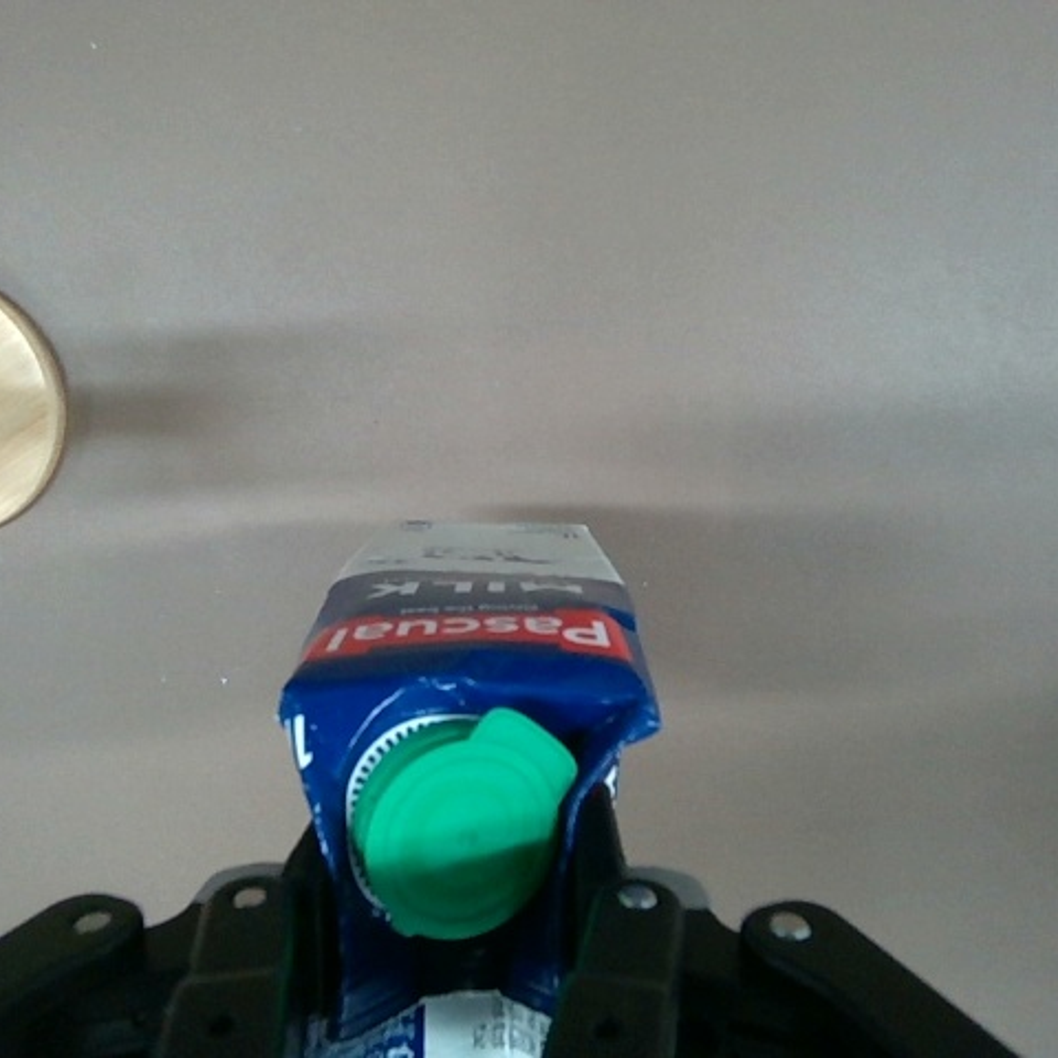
gripper aperture needed for the green cap? I need it in inches.
Answer: It's about 1.2 inches across.
